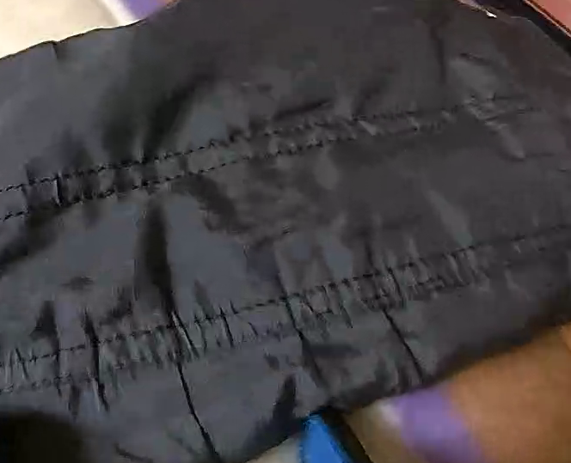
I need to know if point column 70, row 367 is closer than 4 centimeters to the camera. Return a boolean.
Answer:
false
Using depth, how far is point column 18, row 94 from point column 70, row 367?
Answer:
approximately 8.1 centimeters
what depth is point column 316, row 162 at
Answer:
approximately 13.1 centimeters
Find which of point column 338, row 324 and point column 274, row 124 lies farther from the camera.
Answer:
point column 274, row 124
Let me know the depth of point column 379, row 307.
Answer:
approximately 11.5 centimeters
